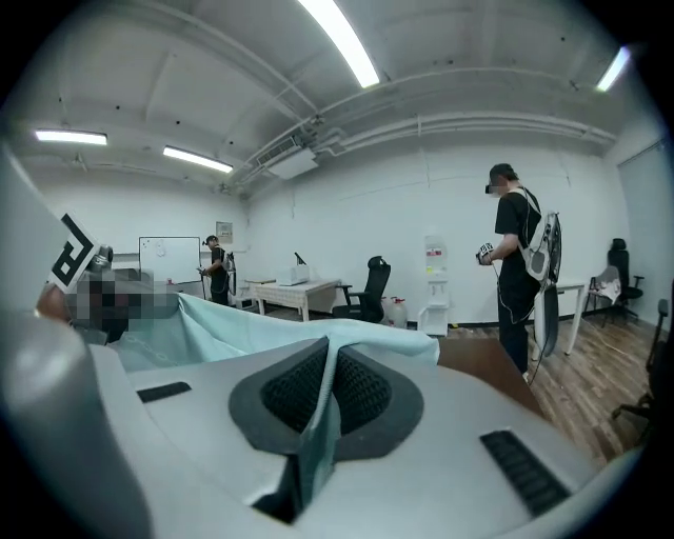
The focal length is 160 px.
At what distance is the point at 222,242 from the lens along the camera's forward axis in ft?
11.23

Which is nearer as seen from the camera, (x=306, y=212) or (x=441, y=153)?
(x=441, y=153)

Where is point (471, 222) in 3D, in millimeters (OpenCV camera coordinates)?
(1811, -554, 1687)

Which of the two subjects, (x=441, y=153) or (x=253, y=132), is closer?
(x=441, y=153)

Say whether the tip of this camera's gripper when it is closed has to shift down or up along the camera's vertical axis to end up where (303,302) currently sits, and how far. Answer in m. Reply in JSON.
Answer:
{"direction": "down", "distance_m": 0.400}

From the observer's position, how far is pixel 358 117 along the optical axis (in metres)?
1.80

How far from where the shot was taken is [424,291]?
2.02m

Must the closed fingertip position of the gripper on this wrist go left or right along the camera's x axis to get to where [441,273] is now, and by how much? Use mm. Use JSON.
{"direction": "right", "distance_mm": 1335}

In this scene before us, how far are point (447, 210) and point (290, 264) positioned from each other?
9.600 ft

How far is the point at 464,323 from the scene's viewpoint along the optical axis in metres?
1.77

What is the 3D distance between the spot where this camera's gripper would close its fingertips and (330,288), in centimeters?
264.8

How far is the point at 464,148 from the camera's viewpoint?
1.61 m

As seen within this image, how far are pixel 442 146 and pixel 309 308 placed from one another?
356.2cm

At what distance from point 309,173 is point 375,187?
1.47m

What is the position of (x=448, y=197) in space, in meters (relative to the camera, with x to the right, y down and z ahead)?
(1.564, -0.923, 1.820)

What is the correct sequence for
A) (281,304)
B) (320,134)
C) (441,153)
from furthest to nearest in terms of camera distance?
(281,304) → (320,134) → (441,153)

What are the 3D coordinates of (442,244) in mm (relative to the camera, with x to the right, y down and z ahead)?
(1374, -250, 1780)

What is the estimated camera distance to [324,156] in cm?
266.9

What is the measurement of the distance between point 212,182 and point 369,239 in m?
3.59

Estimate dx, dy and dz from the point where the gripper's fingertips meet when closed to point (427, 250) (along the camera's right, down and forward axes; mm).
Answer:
(1200, -239, 1765)

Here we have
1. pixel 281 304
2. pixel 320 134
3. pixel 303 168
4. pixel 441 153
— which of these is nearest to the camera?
pixel 441 153

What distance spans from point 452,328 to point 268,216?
13.711 feet

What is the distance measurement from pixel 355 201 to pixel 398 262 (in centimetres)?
120.4

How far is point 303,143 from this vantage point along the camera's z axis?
7.163ft

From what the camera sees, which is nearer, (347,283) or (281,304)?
(347,283)

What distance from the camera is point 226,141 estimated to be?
6.887ft

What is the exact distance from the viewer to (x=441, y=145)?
69.86 inches
